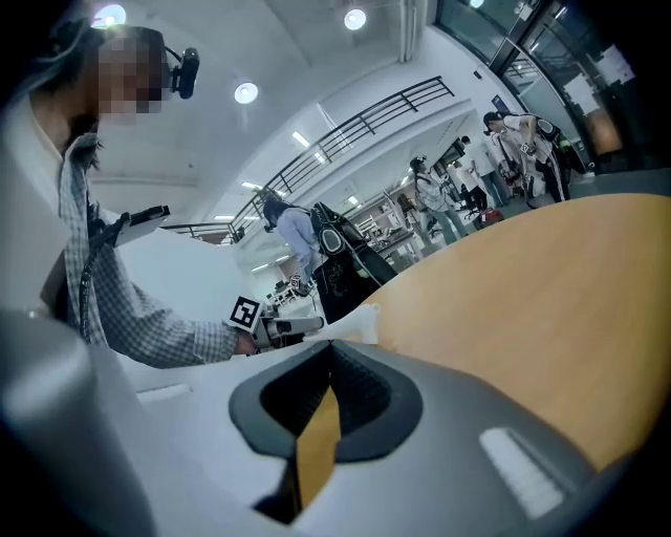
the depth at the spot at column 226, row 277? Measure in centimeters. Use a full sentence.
The spot at column 226, row 277 is at a depth of 226.6 cm.
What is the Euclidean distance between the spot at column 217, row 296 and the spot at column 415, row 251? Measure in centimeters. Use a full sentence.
The Euclidean distance from the spot at column 217, row 296 to the spot at column 415, row 251 measures 256.9 cm.
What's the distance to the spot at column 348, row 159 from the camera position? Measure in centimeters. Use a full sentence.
The camera sees the spot at column 348, row 159 at a depth of 274.5 cm.
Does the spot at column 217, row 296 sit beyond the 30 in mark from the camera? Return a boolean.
true
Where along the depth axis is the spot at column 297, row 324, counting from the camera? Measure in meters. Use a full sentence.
The z-distance from the camera to the spot at column 297, row 324 is 0.293 m.
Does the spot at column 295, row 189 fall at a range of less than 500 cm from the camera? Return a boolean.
true
